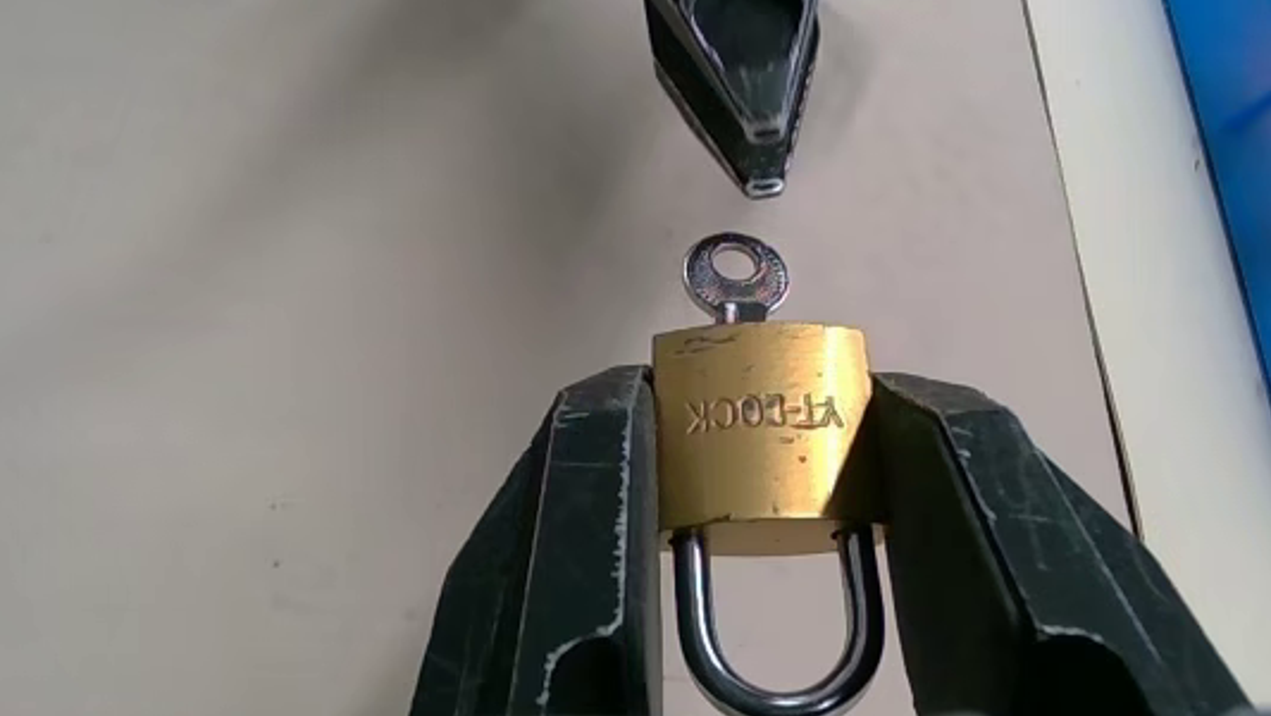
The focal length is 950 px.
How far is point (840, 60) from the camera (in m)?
0.30
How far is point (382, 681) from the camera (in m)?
0.16
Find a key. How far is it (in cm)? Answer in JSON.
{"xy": [738, 282], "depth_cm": 11.6}
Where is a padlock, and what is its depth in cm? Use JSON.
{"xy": [759, 437], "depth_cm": 9.5}
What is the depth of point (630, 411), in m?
0.09
